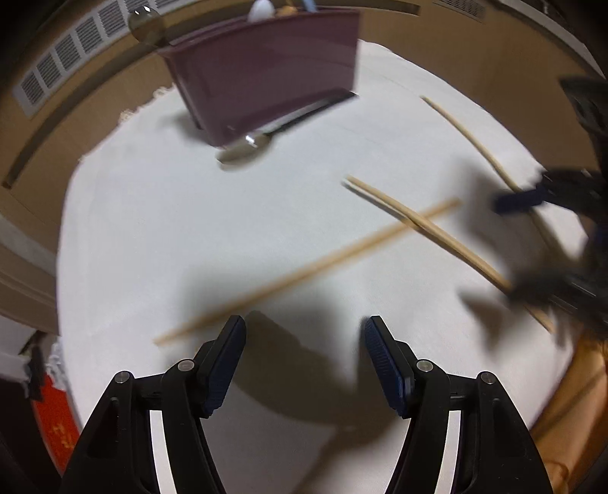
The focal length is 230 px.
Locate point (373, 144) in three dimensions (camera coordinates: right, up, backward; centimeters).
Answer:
(5.9, 9.7, -17.9)

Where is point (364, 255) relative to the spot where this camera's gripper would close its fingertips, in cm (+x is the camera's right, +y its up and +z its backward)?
(3.6, 3.6, -0.9)

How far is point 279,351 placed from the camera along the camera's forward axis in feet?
0.395

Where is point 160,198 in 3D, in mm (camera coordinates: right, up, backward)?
(-126, 51, -171)

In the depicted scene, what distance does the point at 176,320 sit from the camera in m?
0.130

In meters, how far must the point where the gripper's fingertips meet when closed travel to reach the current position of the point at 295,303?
0.010

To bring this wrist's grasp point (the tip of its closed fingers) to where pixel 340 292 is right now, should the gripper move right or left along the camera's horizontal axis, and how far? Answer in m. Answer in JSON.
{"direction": "right", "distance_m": 0.021}

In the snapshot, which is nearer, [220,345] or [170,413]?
[170,413]

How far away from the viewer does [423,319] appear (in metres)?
0.121

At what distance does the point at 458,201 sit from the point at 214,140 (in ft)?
0.716

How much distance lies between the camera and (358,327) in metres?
0.123

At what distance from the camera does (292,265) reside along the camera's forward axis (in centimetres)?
14.0

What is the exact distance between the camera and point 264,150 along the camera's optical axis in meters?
0.183

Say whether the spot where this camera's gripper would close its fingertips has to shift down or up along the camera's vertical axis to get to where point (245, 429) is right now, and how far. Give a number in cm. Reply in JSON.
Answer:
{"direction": "down", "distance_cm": 6.2}

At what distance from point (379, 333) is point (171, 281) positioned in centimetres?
13.3

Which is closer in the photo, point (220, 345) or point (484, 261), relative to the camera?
point (220, 345)

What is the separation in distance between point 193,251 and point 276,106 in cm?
15.6

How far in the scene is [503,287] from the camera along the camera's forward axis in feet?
0.395

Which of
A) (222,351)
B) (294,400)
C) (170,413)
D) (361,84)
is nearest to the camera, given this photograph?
(170,413)

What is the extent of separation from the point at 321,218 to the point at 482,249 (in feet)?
0.399

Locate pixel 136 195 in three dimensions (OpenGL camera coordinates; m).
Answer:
(-0.162, 0.060, -0.177)

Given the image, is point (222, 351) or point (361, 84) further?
point (361, 84)

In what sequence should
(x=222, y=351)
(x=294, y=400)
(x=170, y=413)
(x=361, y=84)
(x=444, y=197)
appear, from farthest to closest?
(x=361, y=84) > (x=444, y=197) > (x=294, y=400) > (x=222, y=351) > (x=170, y=413)

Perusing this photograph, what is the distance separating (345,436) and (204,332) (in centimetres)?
10.1

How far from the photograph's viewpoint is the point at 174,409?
0.047 metres

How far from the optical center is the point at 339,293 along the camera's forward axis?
13.1 centimetres

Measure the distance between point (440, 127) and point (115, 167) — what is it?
1.246ft
